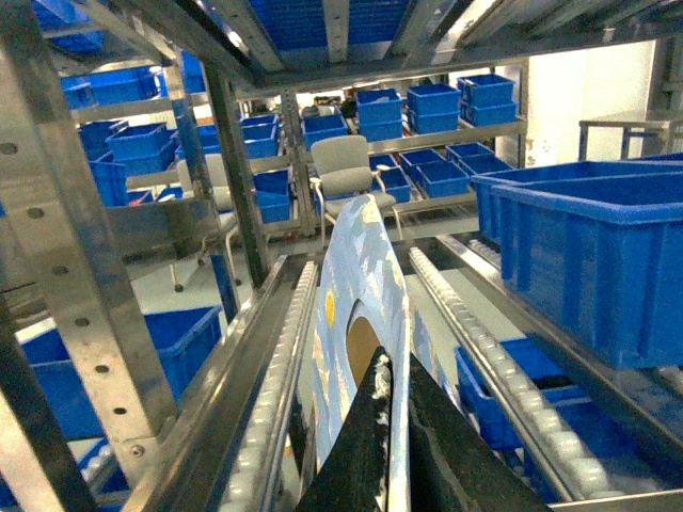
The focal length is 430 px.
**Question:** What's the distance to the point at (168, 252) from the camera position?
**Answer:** Around 82.8cm.

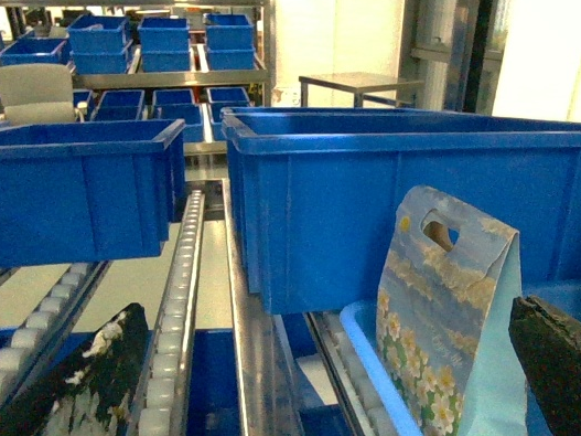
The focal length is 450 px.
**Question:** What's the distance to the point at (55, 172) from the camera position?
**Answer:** Around 58.1cm.

